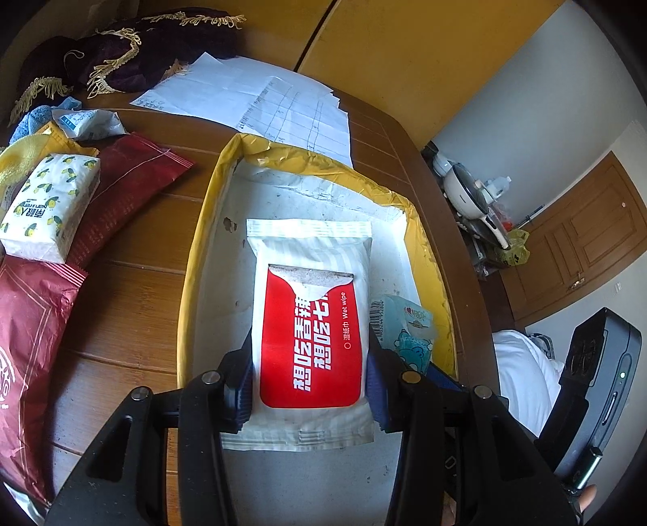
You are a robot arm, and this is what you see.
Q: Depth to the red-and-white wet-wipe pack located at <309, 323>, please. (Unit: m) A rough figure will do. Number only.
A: 0.10
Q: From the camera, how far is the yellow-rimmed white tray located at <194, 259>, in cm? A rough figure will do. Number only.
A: 11
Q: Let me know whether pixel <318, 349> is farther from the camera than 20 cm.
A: No
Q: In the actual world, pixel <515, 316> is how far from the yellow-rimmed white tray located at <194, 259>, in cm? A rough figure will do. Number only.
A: 296
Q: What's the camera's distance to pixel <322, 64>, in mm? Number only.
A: 408
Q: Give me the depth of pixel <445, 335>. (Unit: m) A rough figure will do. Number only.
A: 0.18
